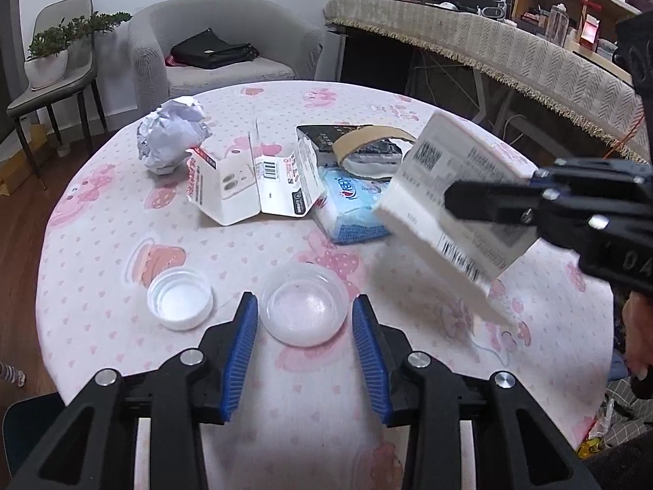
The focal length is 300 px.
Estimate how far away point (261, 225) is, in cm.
17.7
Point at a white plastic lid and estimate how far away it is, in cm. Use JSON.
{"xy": [180, 299], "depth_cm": 13.1}
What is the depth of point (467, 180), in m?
0.116
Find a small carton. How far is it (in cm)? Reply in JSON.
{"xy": [242, 185], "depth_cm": 20.2}
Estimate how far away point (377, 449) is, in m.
0.090
